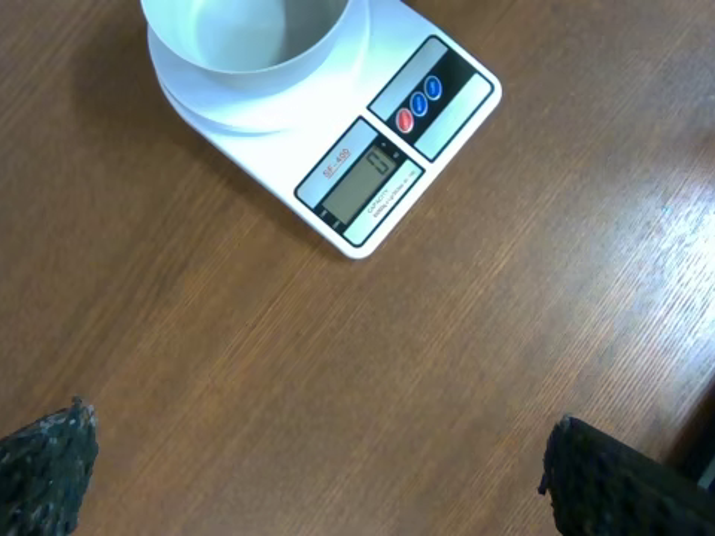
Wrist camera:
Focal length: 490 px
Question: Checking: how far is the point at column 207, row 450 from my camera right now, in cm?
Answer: About 30.1 centimeters.

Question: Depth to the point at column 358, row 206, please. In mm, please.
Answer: About 307 millimeters.

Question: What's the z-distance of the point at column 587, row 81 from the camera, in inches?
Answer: About 13.3 inches.

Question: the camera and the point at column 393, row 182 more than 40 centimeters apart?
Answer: No.

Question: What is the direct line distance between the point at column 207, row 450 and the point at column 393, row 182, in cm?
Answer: About 20.8 centimeters.

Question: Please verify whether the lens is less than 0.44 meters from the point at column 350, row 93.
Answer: Yes.

